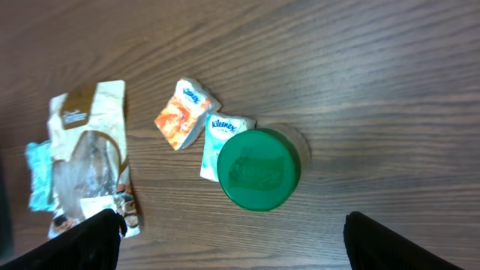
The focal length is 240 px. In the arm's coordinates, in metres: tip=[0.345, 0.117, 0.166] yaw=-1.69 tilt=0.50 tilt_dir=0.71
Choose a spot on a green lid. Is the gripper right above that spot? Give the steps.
Green lid: pixel (259, 164)
Going straight down, the gripper lands at: (285, 169)
Offset right in the picture ≈ -0.020 m
Offset up in the picture ≈ 0.002 m
Picture right, in the arm's axes = (cos(yaw), sin(yaw)) = (cos(-1.69), sin(-1.69)) = (-0.119, -0.993)
Picture up, in the arm's axes = (-sin(yaw), cos(yaw)) = (0.993, -0.119)
Move = offset right × picture right + offset up × picture up = -0.020 × (-0.119, -0.993) + 0.002 × (0.993, -0.119) = (0.004, 0.020) m
Target = tip + move = (0.345, 0.117) + (0.004, 0.020) = (0.349, 0.137) m
Length of the move = √(0.004² + 0.020²) = 0.02040 m
Lined up (within 0.02 m)? 0.02040 ≥ 0.02, so no
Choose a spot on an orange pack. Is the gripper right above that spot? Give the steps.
Orange pack: pixel (192, 102)
Going straight down, the gripper lands at: (285, 169)
Offset right in the picture ≈ -0.115 m
Offset up in the picture ≈ 0.052 m
Picture right, in the arm's axes = (cos(yaw), sin(yaw)) = (cos(-1.69), sin(-1.69)) = (-0.119, -0.993)
Picture up, in the arm's axes = (-sin(yaw), cos(yaw)) = (0.993, -0.119)
Move = offset right × picture right + offset up × picture up = -0.115 × (-0.119, -0.993) + 0.052 × (0.993, -0.119) = (0.065, 0.108) m
Target = tip + move = (0.345, 0.117) + (0.065, 0.108) = (0.410, 0.225) m
Length of the move = √(0.065² + 0.108²) = 0.126 m
Lined up (within 0.02 m)? 0.126 ≥ 0.02, so no
